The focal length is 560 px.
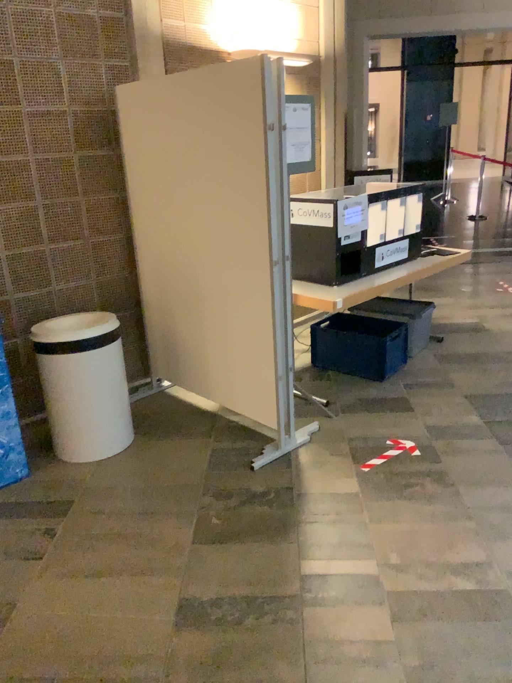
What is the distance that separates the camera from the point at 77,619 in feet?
6.66

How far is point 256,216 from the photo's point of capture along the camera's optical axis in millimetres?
2705

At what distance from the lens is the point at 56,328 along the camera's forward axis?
2.98m

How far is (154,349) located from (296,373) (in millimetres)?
979

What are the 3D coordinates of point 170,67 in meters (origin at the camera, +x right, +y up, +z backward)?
(-0.56, 1.78, -3.76)

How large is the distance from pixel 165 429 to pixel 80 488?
679 millimetres

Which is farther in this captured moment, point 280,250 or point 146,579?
point 280,250

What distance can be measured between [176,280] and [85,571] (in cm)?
167

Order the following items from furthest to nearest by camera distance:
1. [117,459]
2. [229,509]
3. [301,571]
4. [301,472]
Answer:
1. [117,459]
2. [301,472]
3. [229,509]
4. [301,571]

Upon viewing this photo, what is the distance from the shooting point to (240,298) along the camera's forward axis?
295cm

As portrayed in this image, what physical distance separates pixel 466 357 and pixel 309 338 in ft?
3.84

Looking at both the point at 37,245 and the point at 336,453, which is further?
the point at 37,245

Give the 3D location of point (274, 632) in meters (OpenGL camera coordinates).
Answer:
(0.07, -1.02, -1.93)

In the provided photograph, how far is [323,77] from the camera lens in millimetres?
4824

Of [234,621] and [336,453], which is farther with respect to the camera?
[336,453]

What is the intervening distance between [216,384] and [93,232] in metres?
1.22

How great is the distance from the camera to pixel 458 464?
9.28ft

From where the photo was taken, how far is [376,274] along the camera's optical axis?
3.61m

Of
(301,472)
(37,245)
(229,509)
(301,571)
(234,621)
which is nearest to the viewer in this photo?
(234,621)

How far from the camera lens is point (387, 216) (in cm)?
370

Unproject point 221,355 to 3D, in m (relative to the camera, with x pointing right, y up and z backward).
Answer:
(-0.19, -0.12, -3.21)

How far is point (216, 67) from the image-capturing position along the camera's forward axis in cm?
263

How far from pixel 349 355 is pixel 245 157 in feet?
5.77
